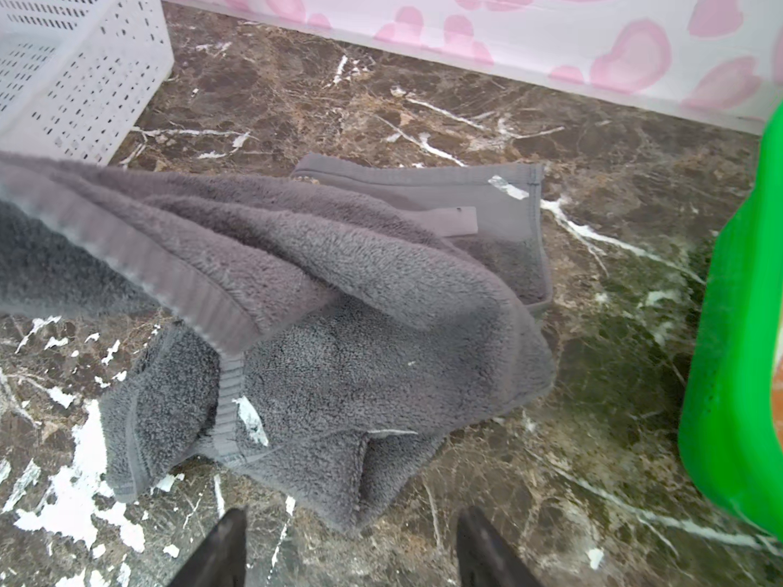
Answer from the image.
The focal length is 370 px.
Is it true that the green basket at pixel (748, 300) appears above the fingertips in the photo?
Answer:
yes
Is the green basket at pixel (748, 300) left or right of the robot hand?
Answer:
right
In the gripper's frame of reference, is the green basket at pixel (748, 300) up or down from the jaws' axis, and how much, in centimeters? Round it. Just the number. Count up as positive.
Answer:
2
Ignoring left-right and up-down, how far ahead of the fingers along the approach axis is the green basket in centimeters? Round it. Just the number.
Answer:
9
